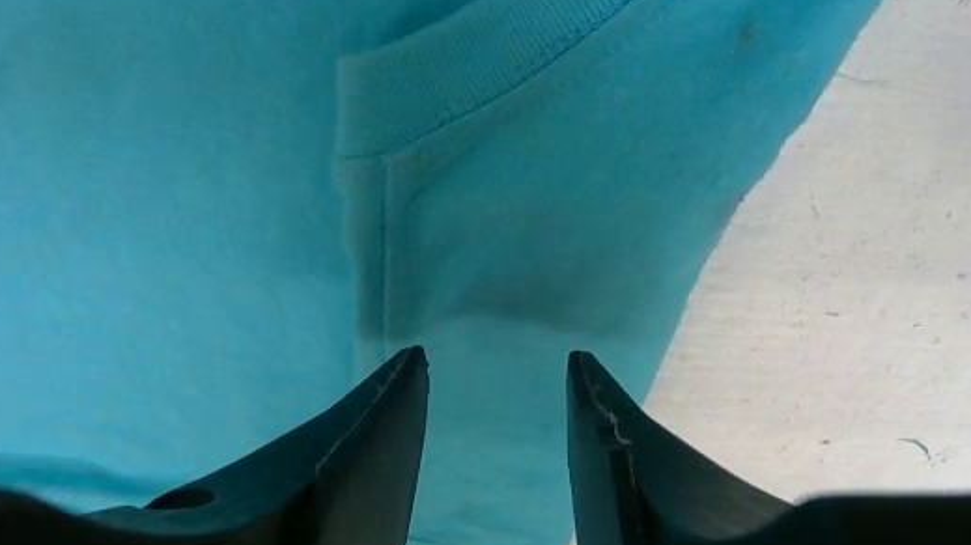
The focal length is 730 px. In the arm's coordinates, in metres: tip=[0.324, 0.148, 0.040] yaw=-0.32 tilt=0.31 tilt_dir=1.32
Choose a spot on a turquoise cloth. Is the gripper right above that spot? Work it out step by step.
Turquoise cloth: at (581, 32)
Where the gripper would land: (499, 317)
Error right in the picture ~ 0.015 m
Error up in the picture ~ 0.064 m
Picture right, in the arm's axes = (cos(yaw), sin(yaw)) = (cos(-0.32), sin(-0.32)) = (0.949, -0.315)
Picture up, in the arm's axes = (-sin(yaw), cos(yaw)) = (0.315, 0.949)
Move = error right * picture right + error up * picture up = 0.015 * (0.949, -0.315) + 0.064 * (0.315, 0.949) = (0.034, 0.056) m
Target = tip + move = (0.324, 0.148) + (0.034, 0.056) = (0.358, 0.204) m
Length of the move = sqrt(0.034**2 + 0.056**2) = 0.066 m
Lined up (within 0.02 m)? 0.066 >= 0.02, so no
